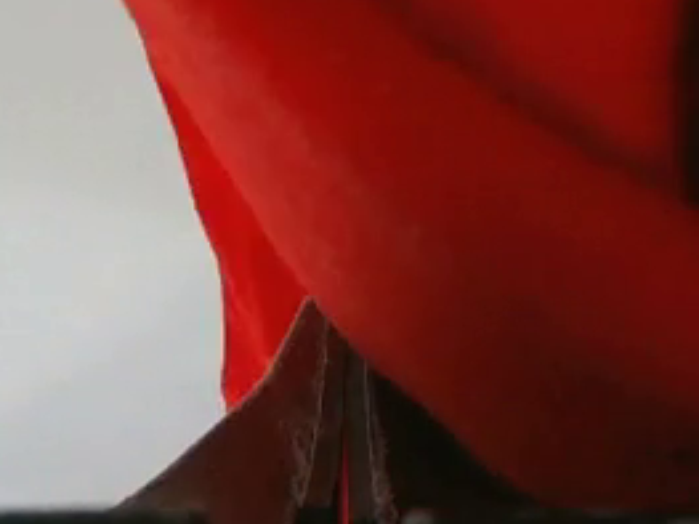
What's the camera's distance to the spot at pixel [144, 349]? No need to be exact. 0.74m
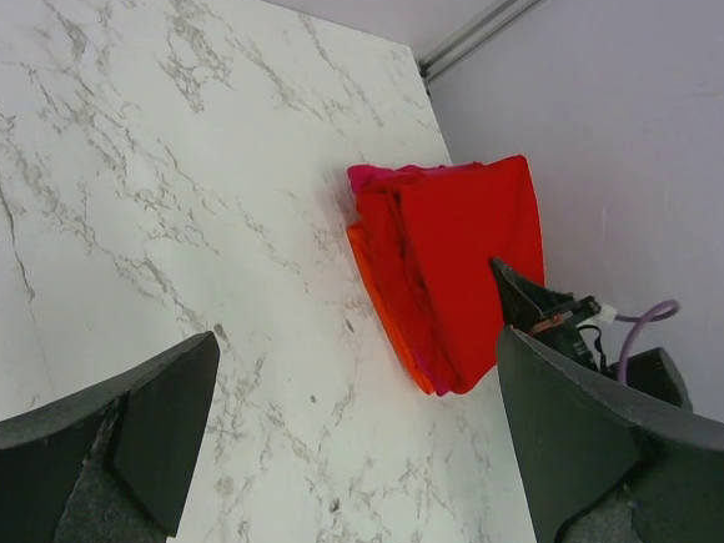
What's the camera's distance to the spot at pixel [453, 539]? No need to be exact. 0.45m
